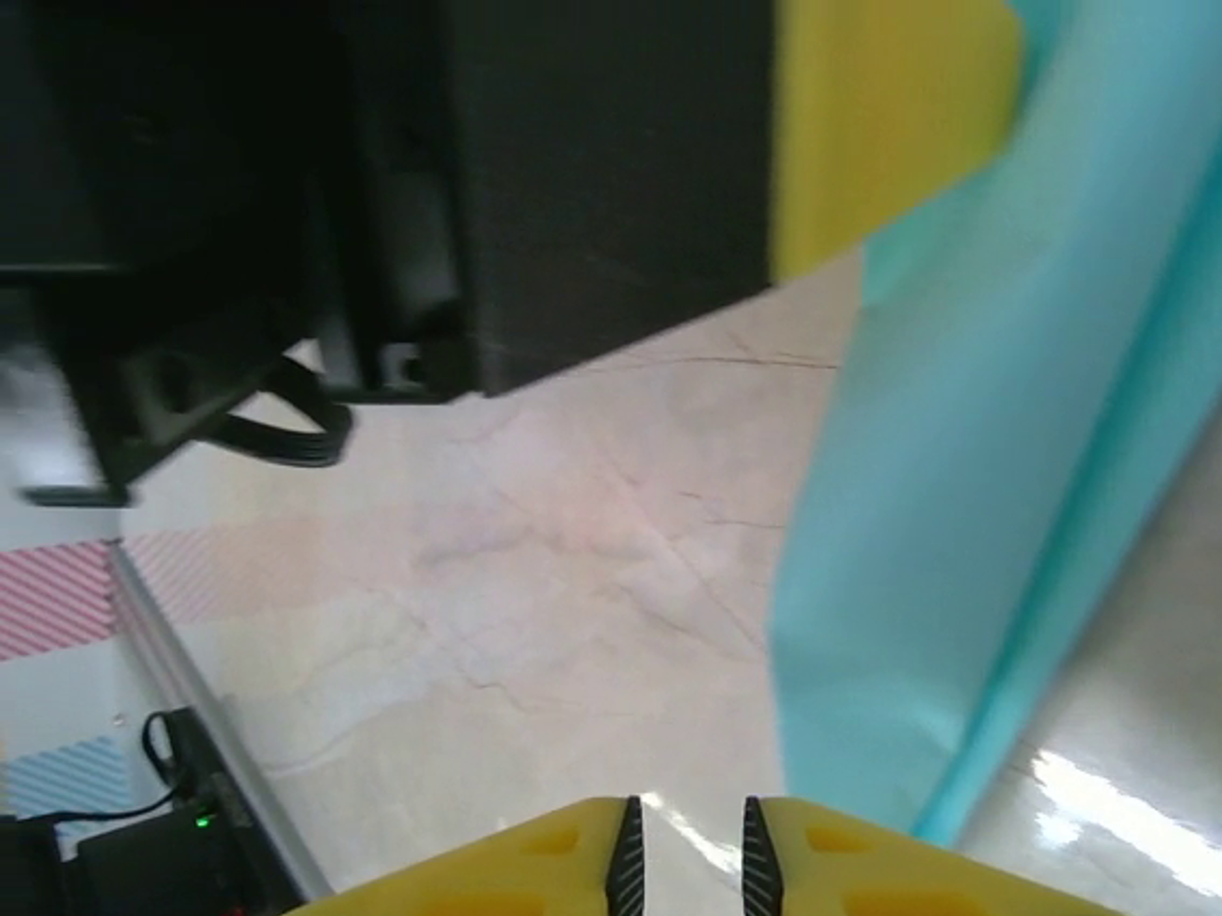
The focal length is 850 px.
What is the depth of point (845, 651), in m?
0.131
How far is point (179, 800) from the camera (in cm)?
45.2
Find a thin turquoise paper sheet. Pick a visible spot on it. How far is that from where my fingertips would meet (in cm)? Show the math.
Where the fingertips would meet: at (693, 839), depth: about 9.3 cm
Thin turquoise paper sheet: at (1061, 322), depth: about 9.9 cm
Forward = object depth - fingertip depth = 9.9 - 9.3 = 0.6 cm
Right of the fingertips: about 4.4 cm
Down from the fingertips: about -5.8 cm
Total distance = sqrt(forward^2 + right^2 + down^2) = sqrt(0.6^2 + 4.4^2 + (-5.8)^2) = 7.3 cm
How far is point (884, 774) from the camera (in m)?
0.131
